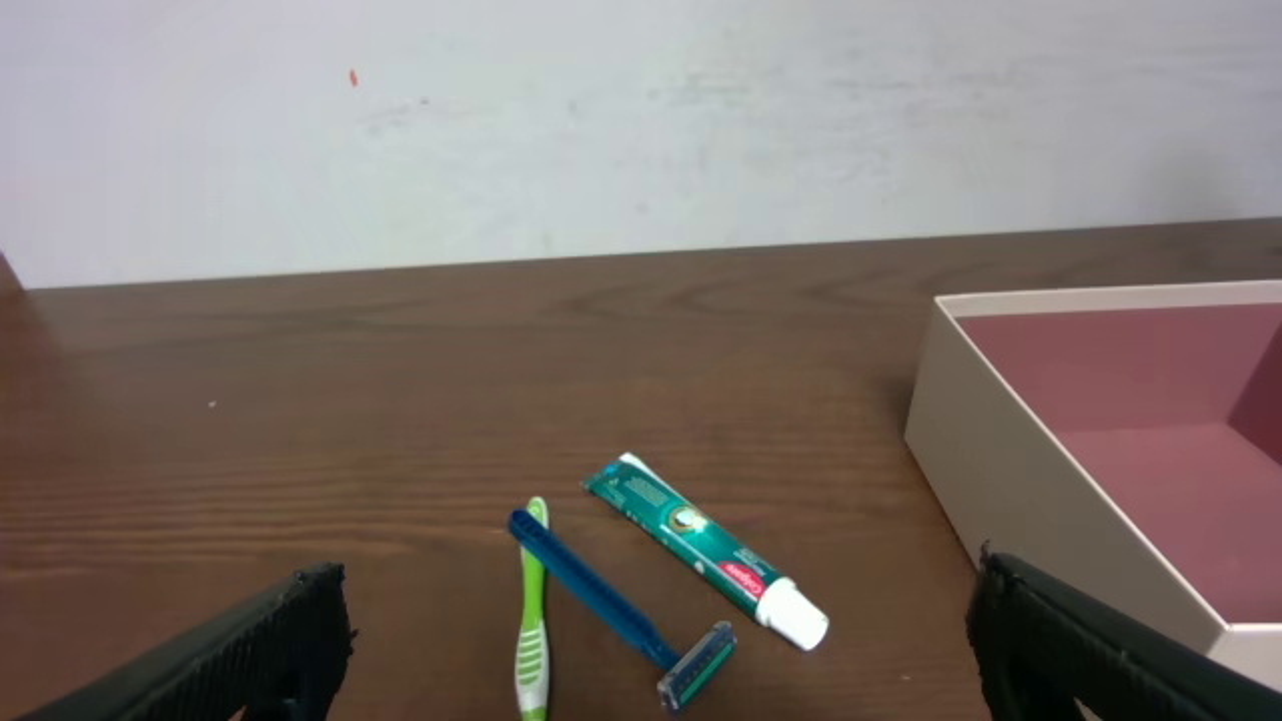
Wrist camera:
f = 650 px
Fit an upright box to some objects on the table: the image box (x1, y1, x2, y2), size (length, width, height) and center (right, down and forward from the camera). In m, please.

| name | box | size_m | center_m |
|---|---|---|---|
| green toothpaste tube | [585, 453, 829, 651] | [0.133, 0.025, 0.020] | [0.027, 0.086, 0.301] |

